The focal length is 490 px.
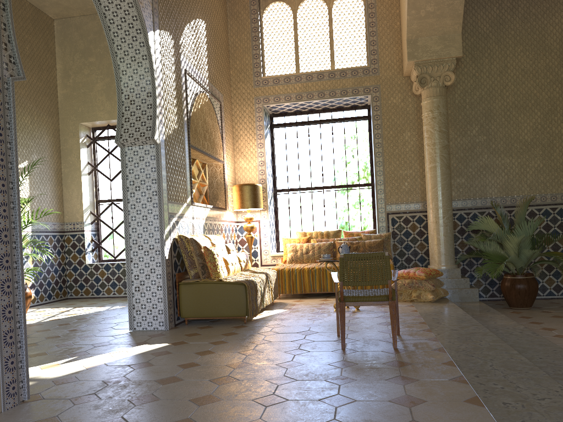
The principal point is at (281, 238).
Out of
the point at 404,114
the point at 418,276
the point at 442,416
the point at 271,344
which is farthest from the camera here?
the point at 404,114

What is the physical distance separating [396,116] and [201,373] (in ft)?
30.1

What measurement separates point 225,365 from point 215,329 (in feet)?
7.55

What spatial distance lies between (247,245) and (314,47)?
219 inches

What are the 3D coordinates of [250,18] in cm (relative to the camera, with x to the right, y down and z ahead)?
(-82, -582, 1291)

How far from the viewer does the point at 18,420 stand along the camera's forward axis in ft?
13.6

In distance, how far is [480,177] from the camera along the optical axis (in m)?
12.0

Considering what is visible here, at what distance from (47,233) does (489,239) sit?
11.3m

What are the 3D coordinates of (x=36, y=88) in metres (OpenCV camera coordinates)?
(-6.52, -3.97, 12.94)

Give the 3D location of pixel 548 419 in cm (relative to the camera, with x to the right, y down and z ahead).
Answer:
(199, 135, 362)

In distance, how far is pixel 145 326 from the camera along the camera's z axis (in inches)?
321

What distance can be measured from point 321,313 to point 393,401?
16.1ft

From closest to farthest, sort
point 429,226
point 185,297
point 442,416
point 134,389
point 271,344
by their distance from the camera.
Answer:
point 442,416
point 134,389
point 271,344
point 185,297
point 429,226

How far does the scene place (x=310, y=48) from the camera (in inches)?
509

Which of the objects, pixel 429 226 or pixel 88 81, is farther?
pixel 88 81

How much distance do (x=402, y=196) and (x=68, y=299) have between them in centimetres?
967

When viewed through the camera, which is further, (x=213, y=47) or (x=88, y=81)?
(x=88, y=81)

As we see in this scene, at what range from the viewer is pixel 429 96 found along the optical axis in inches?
446

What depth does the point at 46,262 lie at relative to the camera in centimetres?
1301

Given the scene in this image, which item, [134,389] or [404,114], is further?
[404,114]

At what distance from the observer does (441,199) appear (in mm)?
11269

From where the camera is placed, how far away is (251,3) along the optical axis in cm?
1291

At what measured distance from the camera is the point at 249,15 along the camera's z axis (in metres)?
12.9
